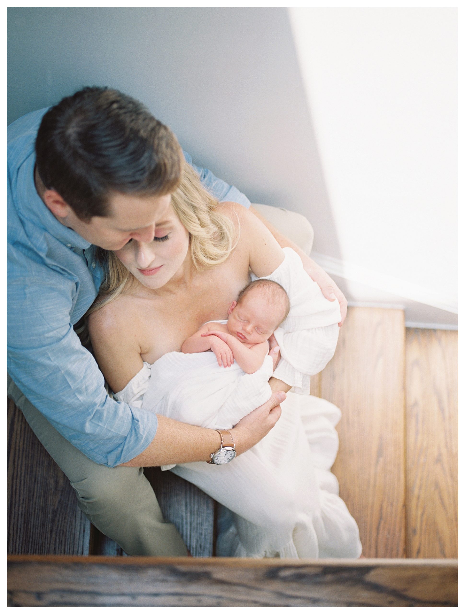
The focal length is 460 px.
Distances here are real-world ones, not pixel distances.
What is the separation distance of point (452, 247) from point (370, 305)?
0.42 meters

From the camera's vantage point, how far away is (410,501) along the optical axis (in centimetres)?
162

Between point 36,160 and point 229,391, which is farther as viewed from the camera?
point 229,391

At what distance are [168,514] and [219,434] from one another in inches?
11.8

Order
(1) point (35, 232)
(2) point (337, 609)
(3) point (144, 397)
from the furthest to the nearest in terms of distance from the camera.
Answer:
(3) point (144, 397) → (1) point (35, 232) → (2) point (337, 609)

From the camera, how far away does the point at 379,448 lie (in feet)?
5.40

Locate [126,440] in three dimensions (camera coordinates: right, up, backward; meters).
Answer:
(-0.22, -0.27, -0.95)

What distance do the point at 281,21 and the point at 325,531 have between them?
1225mm

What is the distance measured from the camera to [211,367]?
3.50 feet

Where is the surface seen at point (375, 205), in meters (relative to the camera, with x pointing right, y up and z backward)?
(0.40, 0.28, -1.29)

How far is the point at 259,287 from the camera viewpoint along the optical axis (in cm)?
109

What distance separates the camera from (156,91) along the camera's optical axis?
98 centimetres

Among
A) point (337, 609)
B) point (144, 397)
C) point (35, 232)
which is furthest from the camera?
point (144, 397)

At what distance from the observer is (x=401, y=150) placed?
115cm

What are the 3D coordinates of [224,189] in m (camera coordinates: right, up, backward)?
(-0.02, 0.29, -1.12)

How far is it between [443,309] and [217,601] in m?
1.33

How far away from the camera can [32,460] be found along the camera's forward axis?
1.16m

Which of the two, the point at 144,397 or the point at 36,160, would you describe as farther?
the point at 144,397

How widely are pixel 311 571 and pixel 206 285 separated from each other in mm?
670

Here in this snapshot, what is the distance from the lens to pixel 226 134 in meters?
1.07

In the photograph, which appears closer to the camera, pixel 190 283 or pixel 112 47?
pixel 112 47

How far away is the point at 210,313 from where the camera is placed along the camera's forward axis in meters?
1.15

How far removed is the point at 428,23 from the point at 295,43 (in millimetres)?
263
